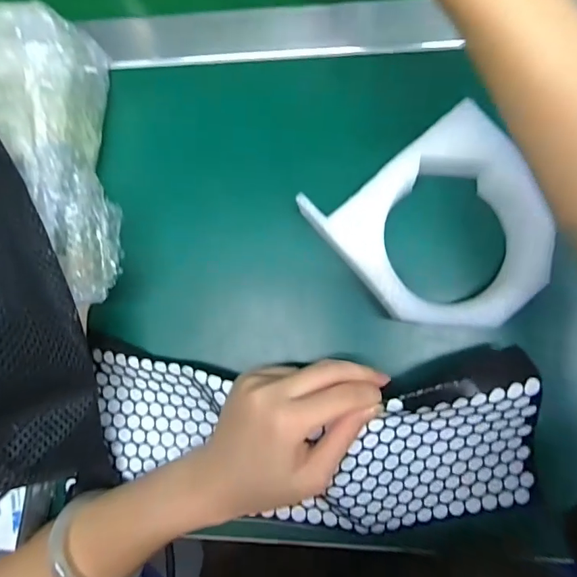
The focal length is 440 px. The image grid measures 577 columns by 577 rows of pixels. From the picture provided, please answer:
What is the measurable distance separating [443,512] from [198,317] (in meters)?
0.226

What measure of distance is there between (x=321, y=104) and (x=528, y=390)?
10.03 inches

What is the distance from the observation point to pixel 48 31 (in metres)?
0.284

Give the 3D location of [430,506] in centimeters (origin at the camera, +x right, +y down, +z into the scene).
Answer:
(9.2, 14.1, 28.8)

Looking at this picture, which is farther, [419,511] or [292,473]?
[419,511]

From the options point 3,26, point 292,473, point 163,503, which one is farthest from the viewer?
point 3,26

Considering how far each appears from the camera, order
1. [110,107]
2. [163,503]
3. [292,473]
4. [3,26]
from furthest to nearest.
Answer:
[110,107] → [3,26] → [163,503] → [292,473]

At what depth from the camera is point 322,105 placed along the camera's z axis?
35.6cm

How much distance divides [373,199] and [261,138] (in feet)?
0.422

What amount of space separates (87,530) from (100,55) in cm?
33.1

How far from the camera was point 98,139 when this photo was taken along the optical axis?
333 mm

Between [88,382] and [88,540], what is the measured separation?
0.092m

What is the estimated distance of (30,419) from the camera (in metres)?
0.254

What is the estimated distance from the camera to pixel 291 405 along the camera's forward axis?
224 mm

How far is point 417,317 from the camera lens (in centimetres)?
27.0

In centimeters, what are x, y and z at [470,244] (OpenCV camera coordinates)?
(12.6, -3.1, 30.6)

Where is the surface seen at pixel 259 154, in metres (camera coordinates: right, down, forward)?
(-0.024, -0.110, 0.365)

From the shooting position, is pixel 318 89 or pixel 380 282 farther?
pixel 318 89

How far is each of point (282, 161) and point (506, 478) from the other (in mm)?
282

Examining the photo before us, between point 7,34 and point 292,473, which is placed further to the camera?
point 7,34

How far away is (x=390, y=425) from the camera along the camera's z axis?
26.4 cm

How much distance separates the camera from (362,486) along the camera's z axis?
27.1 centimetres

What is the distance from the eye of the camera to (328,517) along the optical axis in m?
0.298
